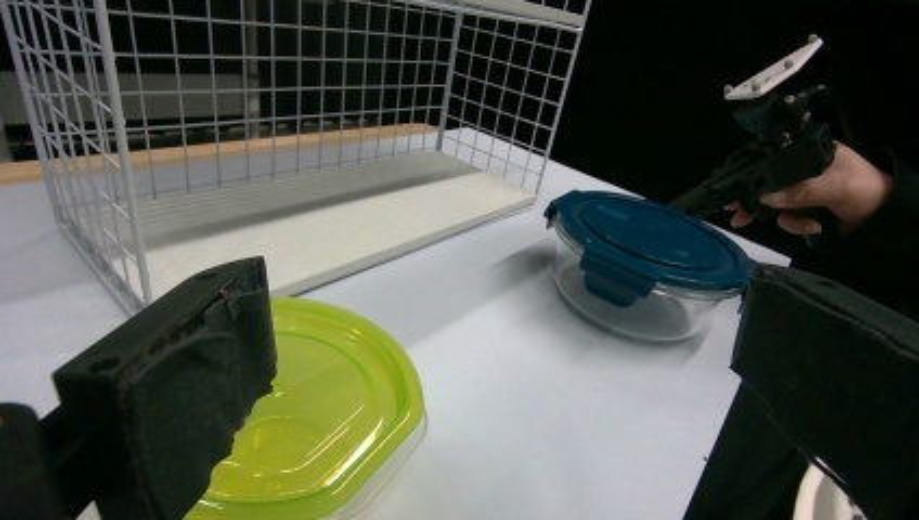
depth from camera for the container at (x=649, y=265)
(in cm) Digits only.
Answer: 31.6
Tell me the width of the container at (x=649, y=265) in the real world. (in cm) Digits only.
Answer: 11.7
